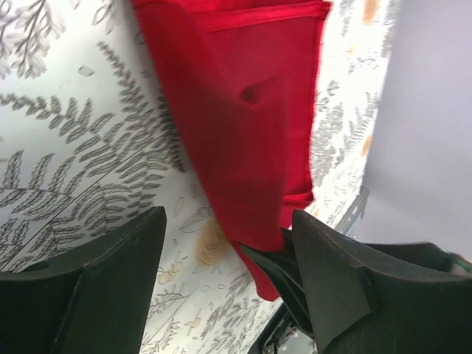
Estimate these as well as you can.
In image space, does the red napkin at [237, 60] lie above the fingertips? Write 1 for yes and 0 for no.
1

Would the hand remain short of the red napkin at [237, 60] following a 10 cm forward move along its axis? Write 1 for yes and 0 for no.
0

